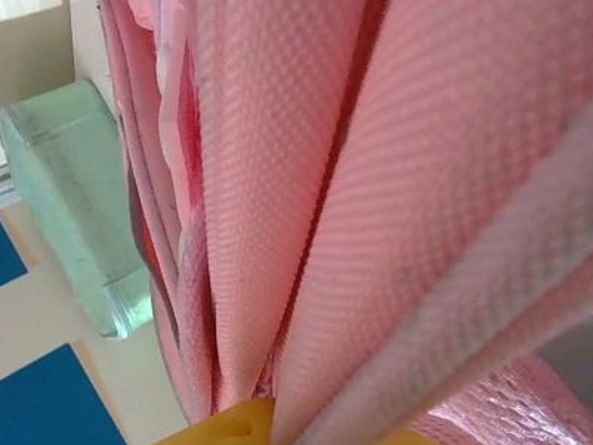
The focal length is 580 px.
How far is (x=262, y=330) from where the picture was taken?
0.087 m

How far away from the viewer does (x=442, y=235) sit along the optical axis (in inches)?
2.11

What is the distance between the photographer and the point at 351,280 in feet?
0.208

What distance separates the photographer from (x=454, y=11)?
49 mm

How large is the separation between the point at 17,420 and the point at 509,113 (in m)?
0.779

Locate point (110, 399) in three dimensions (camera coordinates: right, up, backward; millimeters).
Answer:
(-237, -226, -731)

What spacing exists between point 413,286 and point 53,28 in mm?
637

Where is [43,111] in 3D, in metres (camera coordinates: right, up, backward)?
(-0.243, 0.107, -0.551)

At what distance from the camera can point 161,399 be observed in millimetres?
748

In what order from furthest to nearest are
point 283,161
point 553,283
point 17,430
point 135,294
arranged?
point 17,430, point 135,294, point 283,161, point 553,283

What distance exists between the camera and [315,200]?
0.241ft

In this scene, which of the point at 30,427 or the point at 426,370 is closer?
the point at 426,370

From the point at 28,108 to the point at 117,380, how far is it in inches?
14.54

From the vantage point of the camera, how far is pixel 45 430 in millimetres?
698

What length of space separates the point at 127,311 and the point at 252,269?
0.499 metres

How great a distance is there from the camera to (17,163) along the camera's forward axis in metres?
0.622

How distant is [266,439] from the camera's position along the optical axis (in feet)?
0.260

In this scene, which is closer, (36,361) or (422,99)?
(422,99)

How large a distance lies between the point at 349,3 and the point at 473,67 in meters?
0.018

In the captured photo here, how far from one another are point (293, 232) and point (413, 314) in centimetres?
2.3

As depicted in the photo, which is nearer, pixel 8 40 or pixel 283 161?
pixel 283 161

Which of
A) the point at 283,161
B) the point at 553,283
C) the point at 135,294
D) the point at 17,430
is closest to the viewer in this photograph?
the point at 553,283

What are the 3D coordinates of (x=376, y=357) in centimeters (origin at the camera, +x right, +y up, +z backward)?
(0.9, -1.4, -6.2)
